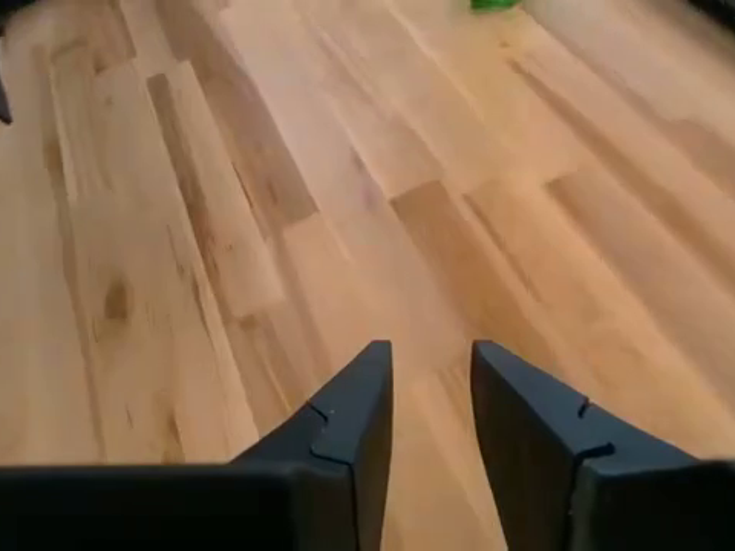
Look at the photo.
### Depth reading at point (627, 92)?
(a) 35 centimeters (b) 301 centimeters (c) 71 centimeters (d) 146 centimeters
(a) 35 centimeters

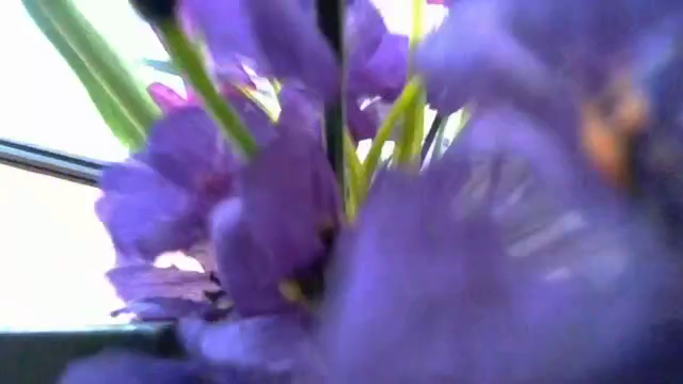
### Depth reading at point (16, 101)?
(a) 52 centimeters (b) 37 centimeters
(b) 37 centimeters

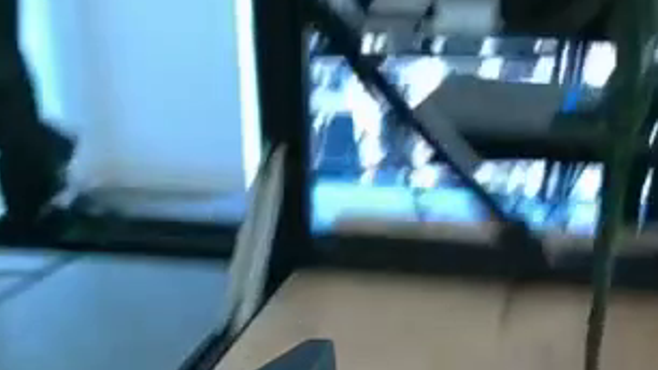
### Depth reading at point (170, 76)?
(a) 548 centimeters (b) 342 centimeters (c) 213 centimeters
(b) 342 centimeters

